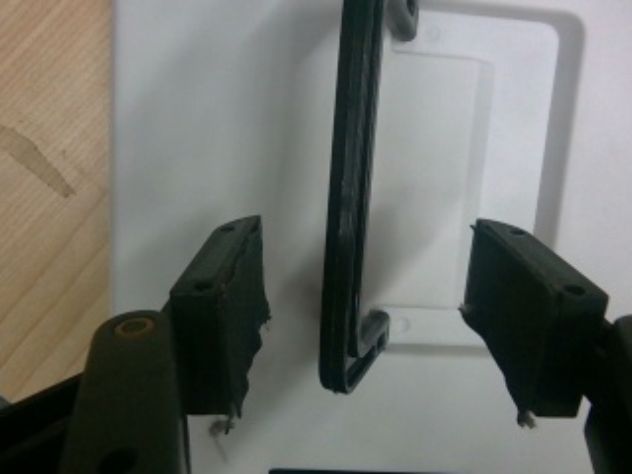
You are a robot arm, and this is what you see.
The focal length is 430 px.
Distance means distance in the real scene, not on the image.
distance the spot at pixel (496, 204) to the spot at pixel (542, 101) ... 0.037 metres
the spot at pixel (486, 388) depth estimate ... 0.151 metres
the spot at pixel (542, 101) range from camera ... 0.140 metres
the spot at pixel (496, 204) depth (from camera) ... 0.144 metres
spatial distance the spot at pixel (143, 192) to the spot at pixel (30, 372) ... 0.094 metres
farther target (the spot at pixel (30, 372), the spot at pixel (577, 64)) ... the spot at pixel (30, 372)
distance from camera to the spot at pixel (437, 206) ... 0.144 metres
distance from camera to the spot at pixel (143, 192) ... 0.143 metres
